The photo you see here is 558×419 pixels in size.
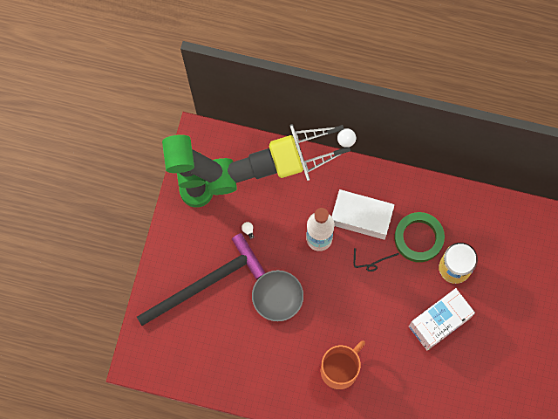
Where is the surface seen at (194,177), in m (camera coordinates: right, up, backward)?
(-0.182, 0.069, -2.609)

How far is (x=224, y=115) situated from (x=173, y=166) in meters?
0.640

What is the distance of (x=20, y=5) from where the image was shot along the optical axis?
365.8cm

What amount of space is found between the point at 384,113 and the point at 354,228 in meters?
0.274

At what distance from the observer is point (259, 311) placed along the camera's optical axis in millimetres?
2726

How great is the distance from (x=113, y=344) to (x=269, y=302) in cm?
80.9

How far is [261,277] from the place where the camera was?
2742mm

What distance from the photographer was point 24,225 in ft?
11.458

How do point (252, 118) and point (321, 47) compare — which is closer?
point (252, 118)

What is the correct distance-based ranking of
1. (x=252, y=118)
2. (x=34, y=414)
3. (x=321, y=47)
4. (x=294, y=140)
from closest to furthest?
(x=294, y=140), (x=252, y=118), (x=34, y=414), (x=321, y=47)

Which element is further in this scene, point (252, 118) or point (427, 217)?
point (252, 118)

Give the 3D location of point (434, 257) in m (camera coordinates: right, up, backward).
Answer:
(0.357, -0.109, -2.776)

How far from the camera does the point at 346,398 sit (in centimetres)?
270.1

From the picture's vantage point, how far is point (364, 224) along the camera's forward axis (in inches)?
107.93

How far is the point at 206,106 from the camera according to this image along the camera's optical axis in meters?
3.063

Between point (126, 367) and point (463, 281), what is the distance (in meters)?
0.787

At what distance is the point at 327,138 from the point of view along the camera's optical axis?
3069mm
